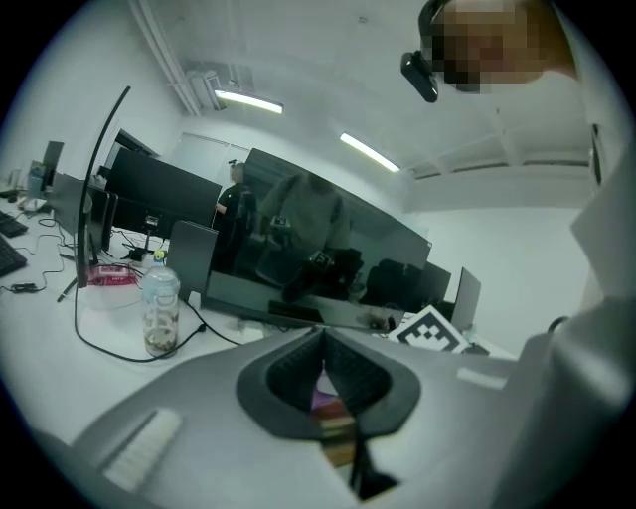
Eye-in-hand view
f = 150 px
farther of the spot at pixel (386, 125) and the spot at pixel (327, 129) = the spot at pixel (327, 129)
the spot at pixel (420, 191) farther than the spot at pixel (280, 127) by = 0.76 m
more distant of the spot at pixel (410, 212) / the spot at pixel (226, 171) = the spot at pixel (410, 212)
